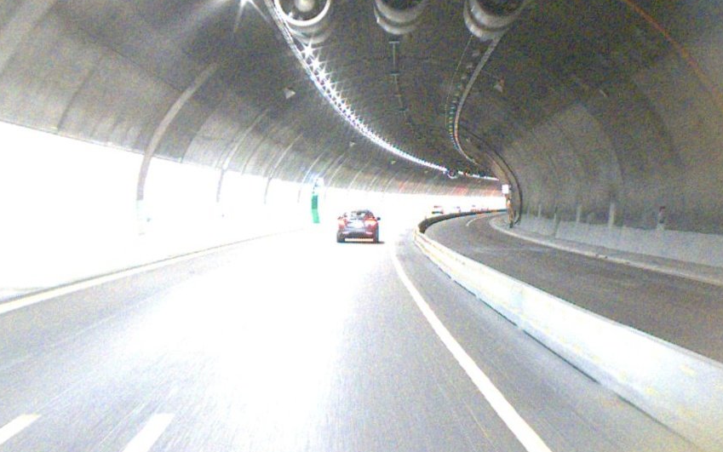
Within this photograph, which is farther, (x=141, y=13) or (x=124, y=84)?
(x=124, y=84)

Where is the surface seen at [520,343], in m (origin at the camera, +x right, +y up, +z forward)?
(1.81, -1.27, 15.64)

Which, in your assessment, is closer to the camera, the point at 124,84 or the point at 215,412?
the point at 215,412

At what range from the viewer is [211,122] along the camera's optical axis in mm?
53072

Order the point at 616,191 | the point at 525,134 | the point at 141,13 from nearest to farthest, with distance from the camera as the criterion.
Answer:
the point at 141,13, the point at 616,191, the point at 525,134

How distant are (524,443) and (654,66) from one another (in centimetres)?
3046

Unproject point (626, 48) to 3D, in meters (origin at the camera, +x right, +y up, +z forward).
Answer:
(7.56, 4.82, 39.16)

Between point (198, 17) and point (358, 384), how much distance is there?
2543 cm

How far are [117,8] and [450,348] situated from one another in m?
16.5

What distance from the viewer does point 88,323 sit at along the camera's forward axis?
1788 cm

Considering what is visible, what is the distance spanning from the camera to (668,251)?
4212cm

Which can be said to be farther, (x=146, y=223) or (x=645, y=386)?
(x=146, y=223)

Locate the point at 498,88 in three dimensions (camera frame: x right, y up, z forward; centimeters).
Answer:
(624, 601, 6266)

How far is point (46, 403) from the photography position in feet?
34.6

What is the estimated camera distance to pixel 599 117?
50953 mm

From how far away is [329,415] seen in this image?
33.3 feet

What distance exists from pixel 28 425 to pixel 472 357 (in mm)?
5735

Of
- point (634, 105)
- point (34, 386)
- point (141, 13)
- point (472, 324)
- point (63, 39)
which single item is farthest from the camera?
point (634, 105)

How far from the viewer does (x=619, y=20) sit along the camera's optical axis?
36.8 metres

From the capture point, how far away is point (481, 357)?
14141mm

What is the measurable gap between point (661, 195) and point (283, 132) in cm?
3465

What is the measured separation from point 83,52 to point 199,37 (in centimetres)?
923

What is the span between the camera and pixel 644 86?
4072 cm
